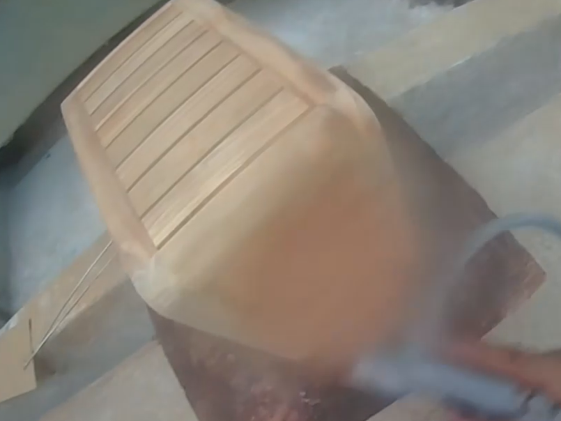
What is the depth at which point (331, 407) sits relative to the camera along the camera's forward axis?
69.1 centimetres

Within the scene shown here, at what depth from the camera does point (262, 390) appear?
79.6 centimetres

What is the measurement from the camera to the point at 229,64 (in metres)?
0.518

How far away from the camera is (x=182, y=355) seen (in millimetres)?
885

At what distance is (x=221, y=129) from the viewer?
0.472 m

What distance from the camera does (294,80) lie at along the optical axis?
45.6 cm

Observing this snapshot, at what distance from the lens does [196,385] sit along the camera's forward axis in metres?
0.846

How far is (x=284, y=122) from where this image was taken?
1.431 feet

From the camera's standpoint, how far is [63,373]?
5.350 feet
